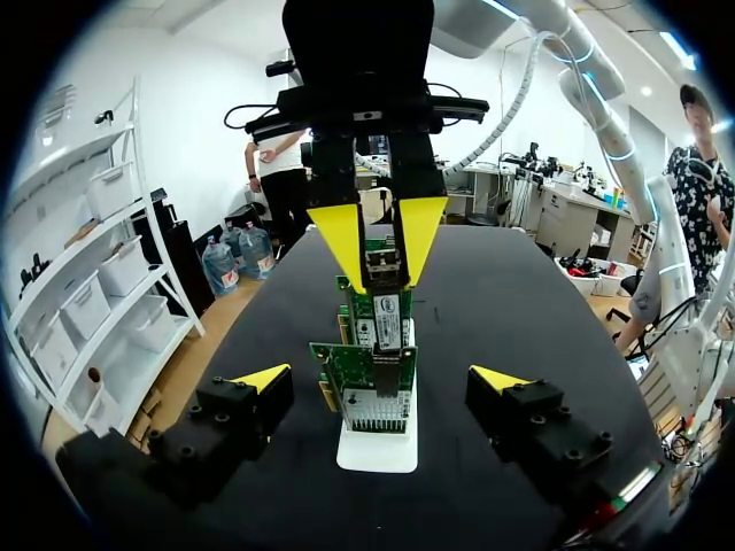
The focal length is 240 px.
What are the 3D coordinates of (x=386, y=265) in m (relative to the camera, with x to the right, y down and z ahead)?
(0.003, -0.006, 0.103)

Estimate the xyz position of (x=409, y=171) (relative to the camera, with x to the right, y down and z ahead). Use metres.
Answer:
(0.014, -0.049, 0.101)

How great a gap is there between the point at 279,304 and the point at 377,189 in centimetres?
146.2

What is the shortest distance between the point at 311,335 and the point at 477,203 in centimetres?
281.7

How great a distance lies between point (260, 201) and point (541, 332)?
2.376 metres

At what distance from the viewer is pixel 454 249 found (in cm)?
57.3

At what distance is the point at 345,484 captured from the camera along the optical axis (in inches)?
6.70

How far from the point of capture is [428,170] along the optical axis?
0.100 m

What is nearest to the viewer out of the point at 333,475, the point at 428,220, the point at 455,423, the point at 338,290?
the point at 428,220

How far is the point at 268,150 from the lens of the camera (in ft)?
4.393

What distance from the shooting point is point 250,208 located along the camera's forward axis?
2.075 meters

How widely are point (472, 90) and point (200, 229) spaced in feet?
10.975

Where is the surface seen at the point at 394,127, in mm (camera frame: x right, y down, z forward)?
(8, -80, 108)

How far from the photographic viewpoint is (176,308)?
4.090 ft

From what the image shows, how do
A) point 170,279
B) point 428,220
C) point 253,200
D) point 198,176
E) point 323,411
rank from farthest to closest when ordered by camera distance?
point 253,200
point 198,176
point 170,279
point 323,411
point 428,220

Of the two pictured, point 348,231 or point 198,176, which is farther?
point 198,176

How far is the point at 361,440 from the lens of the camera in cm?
21.1

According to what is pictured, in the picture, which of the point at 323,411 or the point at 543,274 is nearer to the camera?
the point at 323,411

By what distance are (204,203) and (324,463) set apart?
2.460 metres

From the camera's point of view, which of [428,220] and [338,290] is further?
[338,290]

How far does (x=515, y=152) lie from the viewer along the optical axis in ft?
7.741

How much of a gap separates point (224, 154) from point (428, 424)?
2.827 m

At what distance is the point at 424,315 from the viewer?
15.08 inches
